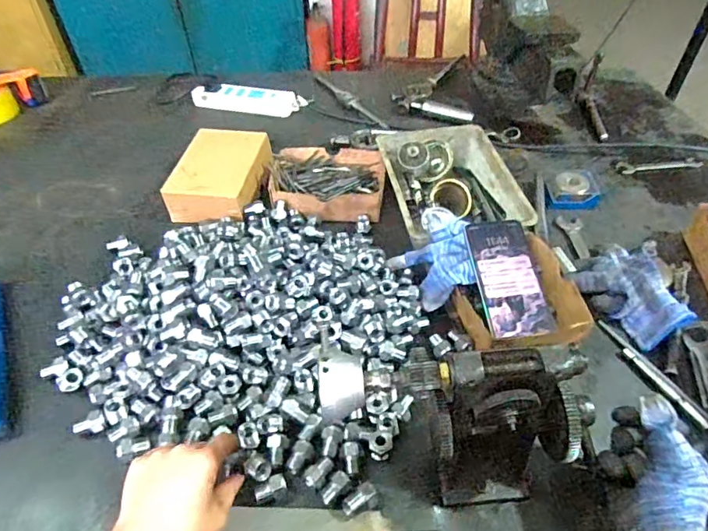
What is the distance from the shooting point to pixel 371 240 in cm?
68.6

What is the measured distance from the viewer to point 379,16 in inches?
70.95

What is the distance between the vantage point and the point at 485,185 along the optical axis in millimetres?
743

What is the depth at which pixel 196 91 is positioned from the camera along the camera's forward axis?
97.1 centimetres

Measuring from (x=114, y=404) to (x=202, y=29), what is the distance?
2218 millimetres

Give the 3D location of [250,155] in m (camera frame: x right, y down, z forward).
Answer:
(-0.160, -0.171, 0.748)

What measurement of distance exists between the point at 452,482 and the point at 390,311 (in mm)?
204

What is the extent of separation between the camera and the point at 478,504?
1.454ft

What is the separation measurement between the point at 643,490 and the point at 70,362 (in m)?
0.569

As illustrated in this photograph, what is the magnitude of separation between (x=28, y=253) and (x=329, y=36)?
6.318 ft

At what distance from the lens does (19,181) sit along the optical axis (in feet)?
2.654

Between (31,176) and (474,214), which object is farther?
(31,176)

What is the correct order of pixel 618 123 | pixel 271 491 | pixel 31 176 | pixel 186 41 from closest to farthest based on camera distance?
1. pixel 271 491
2. pixel 31 176
3. pixel 618 123
4. pixel 186 41

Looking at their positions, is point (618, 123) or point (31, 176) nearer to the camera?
point (31, 176)

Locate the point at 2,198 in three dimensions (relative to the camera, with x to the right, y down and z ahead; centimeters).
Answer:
(-56.0, -10.7, 77.6)

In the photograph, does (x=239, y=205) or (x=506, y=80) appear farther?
(x=506, y=80)

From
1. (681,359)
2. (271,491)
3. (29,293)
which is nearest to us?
(271,491)

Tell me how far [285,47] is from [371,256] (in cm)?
203.4

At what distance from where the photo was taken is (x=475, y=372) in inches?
13.84

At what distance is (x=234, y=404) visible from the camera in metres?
0.502

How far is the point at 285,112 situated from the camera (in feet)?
3.144

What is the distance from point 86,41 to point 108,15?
15.9 centimetres

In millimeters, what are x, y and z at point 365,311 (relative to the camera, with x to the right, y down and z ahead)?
(15, 55, 575)
